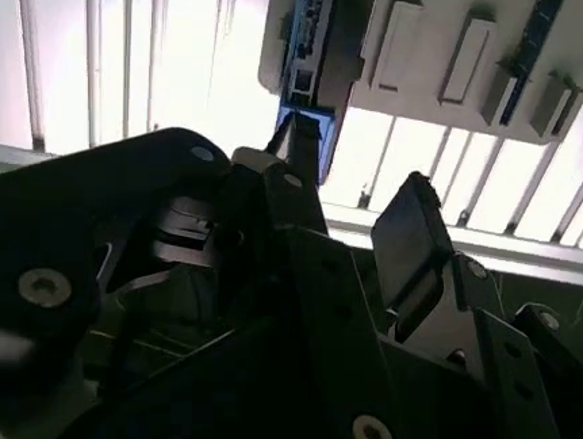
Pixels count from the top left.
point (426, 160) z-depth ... 15.0 in.
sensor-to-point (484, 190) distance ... 15.5 in.
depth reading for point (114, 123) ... 14.9 in.
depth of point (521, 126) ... 13.9 in.
